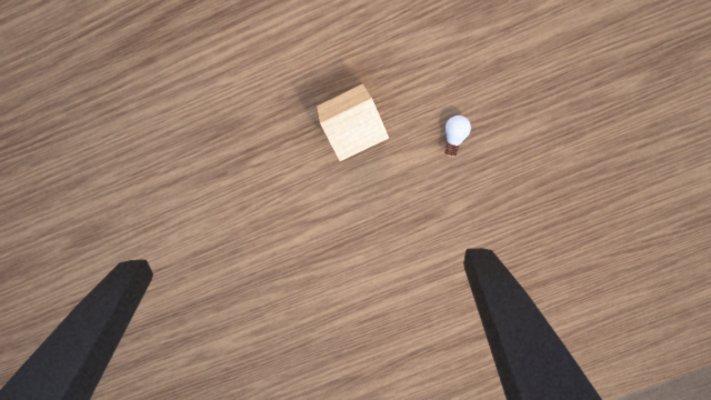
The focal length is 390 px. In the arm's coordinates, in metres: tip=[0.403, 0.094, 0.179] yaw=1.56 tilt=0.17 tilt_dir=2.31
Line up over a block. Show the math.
Block: at (351, 122)
Going straight down, the gripper lands at: (296, 72)
Gap right in the picture ≈ 0.038 m
Gap up in the picture ≈ -0.031 m
Picture right, in the arm's axes = (cos(yaw), sin(yaw)) = (cos(1.56), sin(1.56)) = (0.011, 1.000)
Picture up, in the arm's axes = (-sin(yaw), cos(yaw)) = (-1.000, 0.011)
Move = gap right × picture right + gap up × picture up = 0.038 × (0.011, 1.000) + (-0.031) × (-1.000, 0.011) = (0.031, 0.038) m
Goal = tip + move = (0.403, 0.094) + (0.031, 0.038) = (0.434, 0.132) m
Length of the move = √(0.031² + 0.038²) = 0.049 m
Lined up to begin with (within 0.02 m)? 0.049 ≥ 0.02, so no
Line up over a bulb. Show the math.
Bulb: at (456, 133)
Going straight down, the gripper lands at: (296, 72)
Gap right in the picture ≈ 0.135 m
Gap up in the picture ≈ -0.057 m
Picture right, in the arm's axes = (cos(yaw), sin(yaw)) = (cos(1.56), sin(1.56)) = (0.011, 1.000)
Picture up, in the arm's axes = (-sin(yaw), cos(yaw)) = (-1.000, 0.011)
Move = gap right × picture right + gap up × picture up = 0.135 × (0.011, 1.000) + (-0.057) × (-1.000, 0.011) = (0.058, 0.134) m
Goal = tip + move = (0.403, 0.094) + (0.058, 0.134) = (0.461, 0.228) m
Length of the move = √(0.058² + 0.134²) = 0.146 m
Lined up to begin with (within 0.02 m)? 0.146 ≥ 0.02, so no
